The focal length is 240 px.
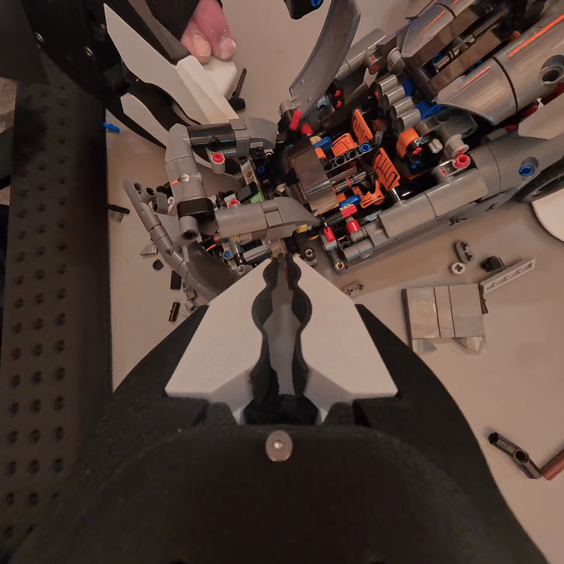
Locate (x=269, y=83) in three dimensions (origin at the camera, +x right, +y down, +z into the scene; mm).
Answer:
(-11, -177, 211)

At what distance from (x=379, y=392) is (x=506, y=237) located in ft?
0.523

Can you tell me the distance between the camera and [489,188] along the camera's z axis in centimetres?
11.7

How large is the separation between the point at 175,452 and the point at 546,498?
0.203 m

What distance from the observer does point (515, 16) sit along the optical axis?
0.096m

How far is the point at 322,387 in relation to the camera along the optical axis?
68 mm

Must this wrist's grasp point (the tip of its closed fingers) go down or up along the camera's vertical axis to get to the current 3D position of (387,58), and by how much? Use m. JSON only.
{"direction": "up", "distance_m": 0.106}

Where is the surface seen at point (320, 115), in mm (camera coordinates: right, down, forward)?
(25, -107, 152)

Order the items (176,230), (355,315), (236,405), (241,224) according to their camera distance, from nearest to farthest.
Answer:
(236,405), (355,315), (241,224), (176,230)

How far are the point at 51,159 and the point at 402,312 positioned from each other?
0.340 metres

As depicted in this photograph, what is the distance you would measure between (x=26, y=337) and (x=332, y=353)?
0.263 metres

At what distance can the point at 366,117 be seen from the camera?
5.72 inches

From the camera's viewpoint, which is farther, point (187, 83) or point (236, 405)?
point (187, 83)

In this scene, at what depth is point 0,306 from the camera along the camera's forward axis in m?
0.220

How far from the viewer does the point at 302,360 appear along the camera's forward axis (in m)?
0.072

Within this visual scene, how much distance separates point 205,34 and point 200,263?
0.146m

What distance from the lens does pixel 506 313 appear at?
0.481 feet

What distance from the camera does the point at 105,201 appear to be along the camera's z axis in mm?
229

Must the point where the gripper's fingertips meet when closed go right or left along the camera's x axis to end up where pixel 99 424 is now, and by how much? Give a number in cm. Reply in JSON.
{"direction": "left", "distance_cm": 4.4}

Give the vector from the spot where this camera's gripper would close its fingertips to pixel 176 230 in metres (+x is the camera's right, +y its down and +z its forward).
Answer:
(-0.092, -0.030, 0.054)

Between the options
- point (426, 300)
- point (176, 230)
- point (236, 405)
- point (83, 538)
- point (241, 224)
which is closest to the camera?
point (83, 538)

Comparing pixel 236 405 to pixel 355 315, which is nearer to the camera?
pixel 236 405

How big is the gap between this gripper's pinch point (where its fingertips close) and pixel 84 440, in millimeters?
203

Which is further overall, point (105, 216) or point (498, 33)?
point (105, 216)

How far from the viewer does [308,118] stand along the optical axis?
150 millimetres

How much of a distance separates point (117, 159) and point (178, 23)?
0.148m

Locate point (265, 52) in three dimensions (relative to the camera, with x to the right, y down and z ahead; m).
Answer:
(-0.015, -0.211, 0.218)
